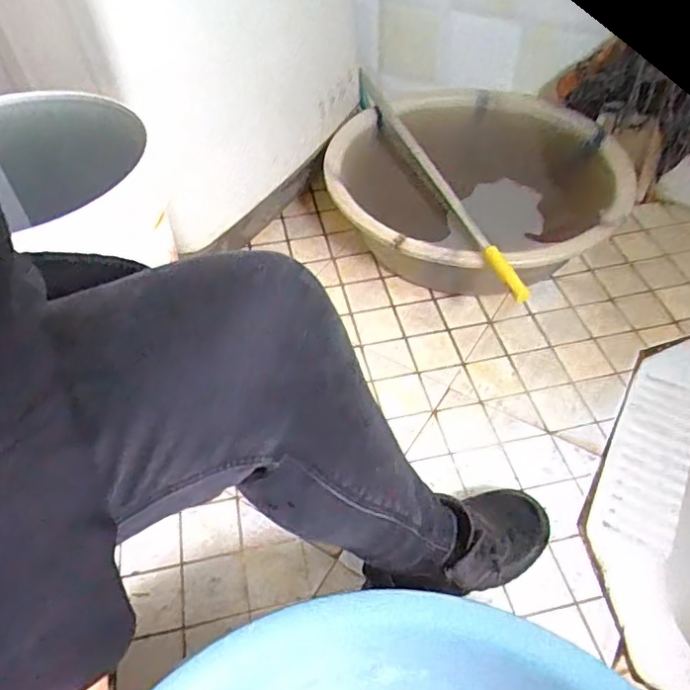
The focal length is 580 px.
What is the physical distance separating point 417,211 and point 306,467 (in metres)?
0.649

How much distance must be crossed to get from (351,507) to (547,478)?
0.437 m

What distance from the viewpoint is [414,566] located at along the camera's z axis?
0.517 metres

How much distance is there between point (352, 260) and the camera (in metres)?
1.003

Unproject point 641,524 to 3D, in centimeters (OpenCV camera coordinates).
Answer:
(36.1, 21.9, 70.2)

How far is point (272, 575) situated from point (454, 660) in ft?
0.846

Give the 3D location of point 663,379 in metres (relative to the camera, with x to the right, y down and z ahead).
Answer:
(0.462, 0.049, 0.835)

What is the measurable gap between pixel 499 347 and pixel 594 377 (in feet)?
0.458

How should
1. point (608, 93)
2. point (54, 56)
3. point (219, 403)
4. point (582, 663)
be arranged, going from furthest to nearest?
point (608, 93) > point (54, 56) > point (582, 663) > point (219, 403)

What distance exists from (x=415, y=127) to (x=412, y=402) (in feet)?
1.927

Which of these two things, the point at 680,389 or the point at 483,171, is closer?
the point at 680,389

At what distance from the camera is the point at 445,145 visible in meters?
1.168

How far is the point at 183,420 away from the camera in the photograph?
11.12 inches

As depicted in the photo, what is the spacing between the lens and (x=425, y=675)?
1.562 ft

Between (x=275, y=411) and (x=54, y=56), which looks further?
(x=54, y=56)

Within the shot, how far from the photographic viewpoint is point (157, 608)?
0.627 m

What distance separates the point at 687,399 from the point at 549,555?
0.330 meters

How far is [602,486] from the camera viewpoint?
0.729 metres

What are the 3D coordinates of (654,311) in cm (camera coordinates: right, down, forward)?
(49.9, -5.3, 92.7)

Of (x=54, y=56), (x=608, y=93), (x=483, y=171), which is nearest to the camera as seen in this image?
(x=54, y=56)

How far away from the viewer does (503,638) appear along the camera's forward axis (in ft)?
1.417

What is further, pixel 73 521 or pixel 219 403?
pixel 219 403

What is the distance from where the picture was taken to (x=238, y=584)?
64.5 centimetres
